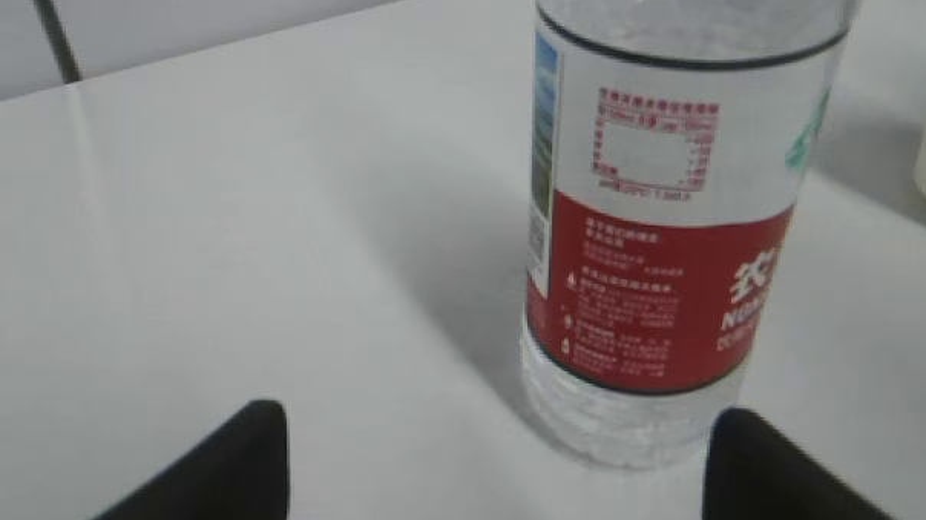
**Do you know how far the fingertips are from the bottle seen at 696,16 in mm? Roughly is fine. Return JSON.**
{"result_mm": 79}

